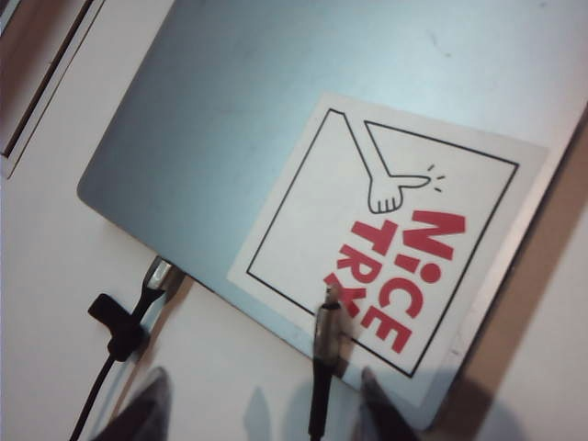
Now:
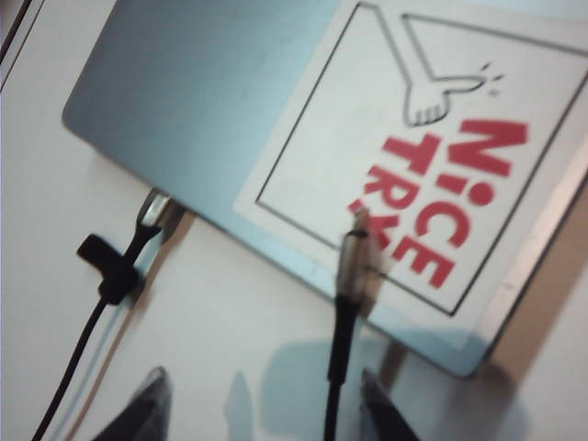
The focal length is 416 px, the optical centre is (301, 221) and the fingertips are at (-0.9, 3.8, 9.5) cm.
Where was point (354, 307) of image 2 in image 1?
[330, 370]
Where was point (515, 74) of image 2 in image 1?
[454, 176]
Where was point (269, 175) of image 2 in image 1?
[257, 251]
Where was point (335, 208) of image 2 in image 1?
[314, 279]
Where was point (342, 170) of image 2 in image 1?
[318, 247]
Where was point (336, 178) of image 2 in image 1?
[314, 254]
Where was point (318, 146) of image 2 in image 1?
[298, 226]
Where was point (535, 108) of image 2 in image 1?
[470, 204]
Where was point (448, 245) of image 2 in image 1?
[406, 316]
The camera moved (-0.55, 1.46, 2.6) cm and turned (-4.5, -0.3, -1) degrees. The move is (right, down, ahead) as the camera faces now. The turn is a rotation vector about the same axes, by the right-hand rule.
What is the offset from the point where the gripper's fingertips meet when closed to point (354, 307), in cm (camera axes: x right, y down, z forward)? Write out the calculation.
Same point in image 1: (330, 370)
Lens distortion: small
Without the rotation = (330, 370) rotated by (4.5, 0.3, 1) degrees = (329, 335)
Parallax in y = 335 - 307 = 28 px
Pixels from centre = 335 - 221 = 114 px
Depth = (focal length × move down - pixels from centre × move ahead) / parallax = (416 × 1.46 - 114 × 2.6) / 28 = (607.36 - 296.4) / 28 = 310.96 / 28 = 11.1 cm
Right of the camera = (x - centre x) × depth / focal length = (354 - 301) × 11.1 / 416 = 1.4 cm
Down from the camera = (y - centre y) × depth / focal length = (307 - 221) × 11.1 / 416 = 2.3 cm
From the fingertips = (right, down, depth) - fingertips = (1.4, 2.3, 11.1) - (-0.9, 3.8, 9.5) = (2.3, -1.5, 1.6) cm
Is that point where the fingertips would close? no
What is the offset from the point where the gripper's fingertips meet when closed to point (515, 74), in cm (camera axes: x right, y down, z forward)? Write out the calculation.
Same point in image 1: (454, 176)
Lens distortion: small
Without the rotation = (454, 176) rotated by (4.5, 0.3, 1) degrees = (459, 145)
Parallax in y = 145 - 74 = 71 px
Pixels from centre = 145 - 221 = -76 px
Depth = (focal length × move down - pixels from centre × move ahead) / parallax = (416 × 1.46 - (-76) × 2.6) / 71 = (607.36 - (-197.6)) / 71 = 804.96 / 71 = 11.3 cm
Right of the camera = (x - centre x) × depth / focal length = (515 - 301) × 11.3 / 416 = 5.8 cm
Down from the camera = (y - centre y) × depth / focal length = (74 - 221) × 11.3 / 416 = -4.0 cm
From the fingertips = (right, down, depth) - fingertips = (5.8, -4.0, 11.3) - (-0.9, 3.8, 9.5) = (6.7, -7.8, 1.8) cm
Is that point where the fingertips would close? no
